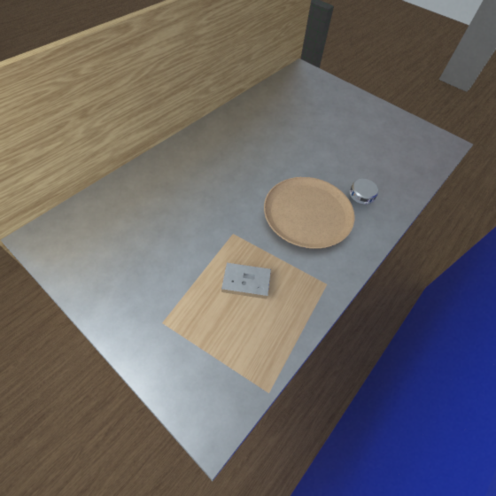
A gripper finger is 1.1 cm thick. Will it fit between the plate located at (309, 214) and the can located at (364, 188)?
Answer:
yes
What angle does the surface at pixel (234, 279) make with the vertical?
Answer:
~89 degrees
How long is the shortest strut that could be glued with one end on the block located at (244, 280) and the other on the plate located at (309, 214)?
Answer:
~10.6 cm
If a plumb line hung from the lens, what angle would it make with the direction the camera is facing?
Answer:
~33 degrees
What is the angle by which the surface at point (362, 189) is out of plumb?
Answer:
~90 degrees
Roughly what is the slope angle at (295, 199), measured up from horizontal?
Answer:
~0 degrees
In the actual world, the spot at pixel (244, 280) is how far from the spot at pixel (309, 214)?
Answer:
~31.1 cm
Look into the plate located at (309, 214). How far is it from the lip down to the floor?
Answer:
~1.5 cm
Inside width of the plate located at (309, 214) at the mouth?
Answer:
~26.9 cm
